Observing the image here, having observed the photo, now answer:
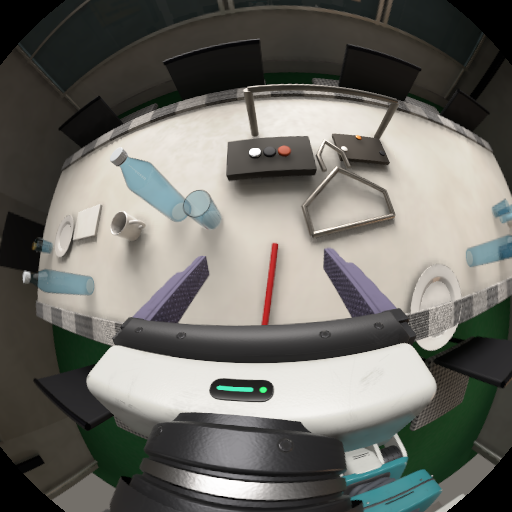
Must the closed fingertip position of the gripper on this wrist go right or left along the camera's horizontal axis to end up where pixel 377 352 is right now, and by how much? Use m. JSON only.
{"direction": "right", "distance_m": 0.032}

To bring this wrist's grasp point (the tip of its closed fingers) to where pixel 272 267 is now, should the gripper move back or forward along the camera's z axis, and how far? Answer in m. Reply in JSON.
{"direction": "forward", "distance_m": 0.237}

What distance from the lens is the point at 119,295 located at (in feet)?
1.616

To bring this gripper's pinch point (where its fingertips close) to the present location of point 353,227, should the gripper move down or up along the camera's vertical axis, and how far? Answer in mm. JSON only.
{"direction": "up", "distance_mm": 80}

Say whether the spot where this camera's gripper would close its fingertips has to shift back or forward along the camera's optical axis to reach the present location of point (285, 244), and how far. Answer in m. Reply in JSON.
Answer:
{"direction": "forward", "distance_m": 0.260}

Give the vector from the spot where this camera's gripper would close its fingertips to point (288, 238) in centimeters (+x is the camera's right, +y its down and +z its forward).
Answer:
(7.1, -5.0, 26.2)

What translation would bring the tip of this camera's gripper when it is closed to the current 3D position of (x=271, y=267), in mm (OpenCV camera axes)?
(26, 20, 238)

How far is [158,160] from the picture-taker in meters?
0.571

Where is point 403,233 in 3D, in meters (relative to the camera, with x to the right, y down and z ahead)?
(0.425, -0.065, 0.438)

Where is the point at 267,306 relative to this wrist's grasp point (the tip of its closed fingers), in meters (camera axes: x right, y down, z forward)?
(0.017, 0.109, 0.222)

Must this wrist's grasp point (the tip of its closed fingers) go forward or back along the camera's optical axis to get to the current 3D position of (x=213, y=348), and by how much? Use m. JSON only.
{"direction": "back", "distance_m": 0.143}

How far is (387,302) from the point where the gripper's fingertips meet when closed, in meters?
0.135

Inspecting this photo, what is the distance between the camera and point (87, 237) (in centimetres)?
54.1

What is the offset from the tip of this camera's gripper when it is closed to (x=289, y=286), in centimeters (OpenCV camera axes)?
(7.0, 6.6, 24.0)

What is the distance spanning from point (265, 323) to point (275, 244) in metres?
0.187

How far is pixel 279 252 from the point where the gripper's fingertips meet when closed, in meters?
0.263

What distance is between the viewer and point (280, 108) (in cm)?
56.3

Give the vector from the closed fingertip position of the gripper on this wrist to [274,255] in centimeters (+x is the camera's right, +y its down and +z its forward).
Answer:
(3.4, -0.8, 24.2)
